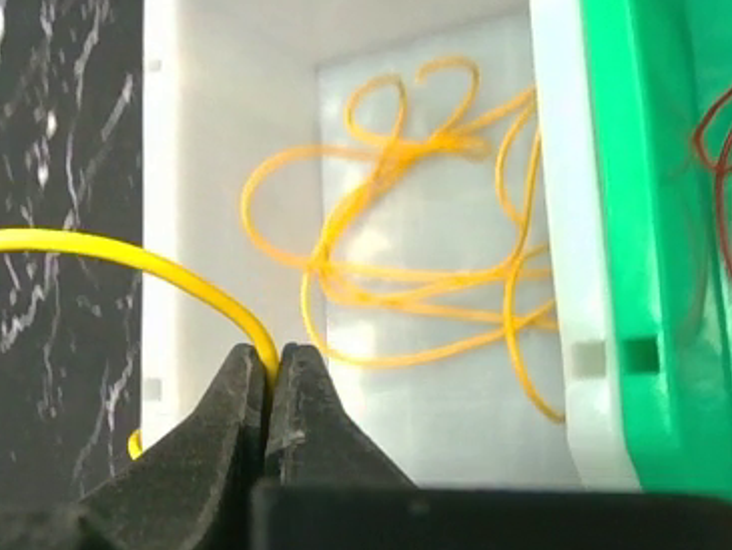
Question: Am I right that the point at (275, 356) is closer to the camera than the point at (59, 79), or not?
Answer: Yep.

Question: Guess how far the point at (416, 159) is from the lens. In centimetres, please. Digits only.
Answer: 27.9

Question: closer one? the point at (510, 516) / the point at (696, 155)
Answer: point at (510, 516)

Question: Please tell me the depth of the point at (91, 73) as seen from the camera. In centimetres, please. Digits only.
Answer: 36.4

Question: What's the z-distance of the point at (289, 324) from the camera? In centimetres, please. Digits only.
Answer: 27.0

